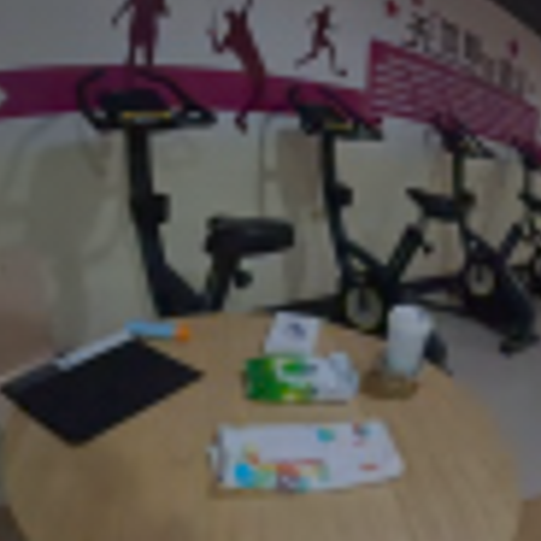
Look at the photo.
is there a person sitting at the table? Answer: no, nobody's there
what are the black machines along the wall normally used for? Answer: indoor cycling workouts
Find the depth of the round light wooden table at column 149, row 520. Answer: 0.60 m
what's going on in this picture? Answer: a blurry view of a round wooden table with a dark flat item, a couple of soft packs and a whitish cup-like container on it, in front of a row of exercise bikes by a decorated wall.
